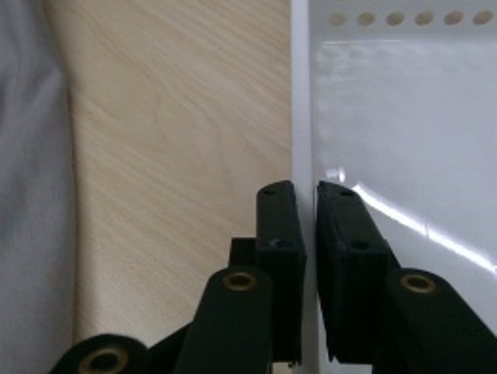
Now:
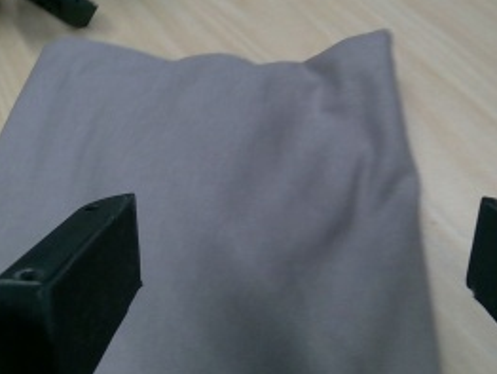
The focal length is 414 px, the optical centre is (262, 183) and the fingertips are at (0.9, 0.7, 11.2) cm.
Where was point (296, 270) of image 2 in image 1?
out of view
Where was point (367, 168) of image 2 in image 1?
[13, 76]
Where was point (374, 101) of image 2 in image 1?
[8, 13]
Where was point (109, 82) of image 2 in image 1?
out of view
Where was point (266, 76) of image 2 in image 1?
out of view
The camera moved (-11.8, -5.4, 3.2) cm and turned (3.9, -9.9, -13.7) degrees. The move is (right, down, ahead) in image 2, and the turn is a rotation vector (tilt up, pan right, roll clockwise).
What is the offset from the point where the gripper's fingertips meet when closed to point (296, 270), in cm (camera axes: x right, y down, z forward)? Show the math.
Match in image 1: out of view, so can't triangulate
Depth ≈ 16.1 cm
Right of the camera = (x - centre x) × depth / focal length = (296 - 262) × 16.1 / 414 = 1.3 cm
Down from the camera = (y - centre y) × depth / focal length = (270 - 183) × 16.1 / 414 = 3.4 cm
From the fingertips = (right, down, depth) - fingertips = (1.3, 3.4, 16.1) - (0.9, 0.7, 11.2) = (0.4, 2.7, 4.9) cm
Would the fingertips close on that exact spot? no
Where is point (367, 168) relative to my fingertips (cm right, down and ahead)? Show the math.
Match in image 1: (13, 76)
Lens distortion: small
Without the rotation = (13, 76) rotated by (-3.9, 9.9, 13.7) degrees = (130, 70)
Shift in x = 130 - 367 = -237 px
Pixels from centre = 130 - 262 = -132 px
Depth = (focal length × move right - pixels from centre × move ahead) / shift = (414 × (-11.8) - (-132) × 3.2) / (-237) = (-4885.2 - (-422.4)) / (-237) = -4462.8 / (-237) = 18.8 cm
Right of the camera = (x - centre x) × depth / focal length = (367 - 262) × 18.8 / 414 = 4.8 cm
Down from the camera = (y - centre y) × depth / focal length = (168 - 183) × 18.8 / 414 = -0.7 cm
From the fingertips = (right, down, depth) - fingertips = (4.8, -0.7, 18.8) - (0.9, 0.7, 11.2) = (3.9, -1.4, 7.6) cm
Would the fingertips close on that exact spot? no
